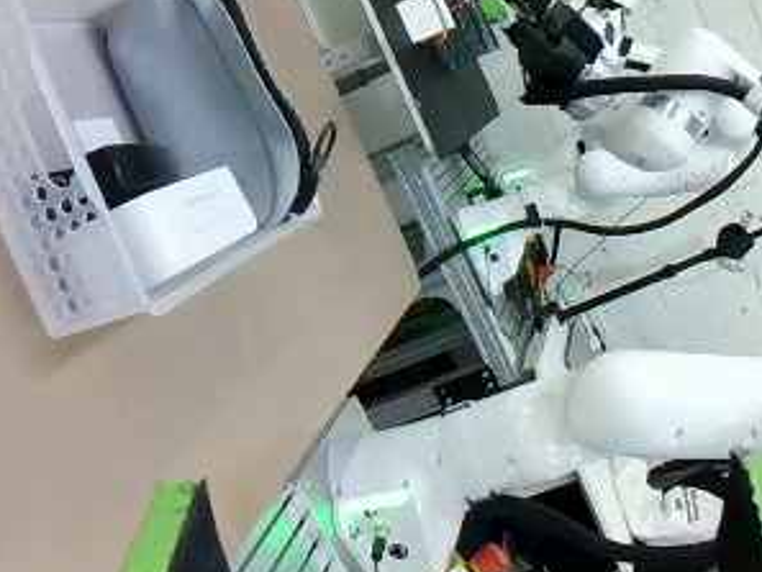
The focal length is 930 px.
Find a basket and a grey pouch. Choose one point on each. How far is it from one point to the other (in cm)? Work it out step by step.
Basket: at (16, 39), depth ≈ 44.0 cm
Grey pouch: at (203, 96), depth ≈ 64.1 cm
Gap across the image ≈ 5.7 cm
Depth gap = 64.1 − 44.0 = 20.1 cm
Total distance = √(gap across the image² + depth gap²) = √(5.7² + 20.1²) = 20.9 cm
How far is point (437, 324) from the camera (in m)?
2.368
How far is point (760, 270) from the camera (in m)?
3.337
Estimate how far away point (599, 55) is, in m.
1.069
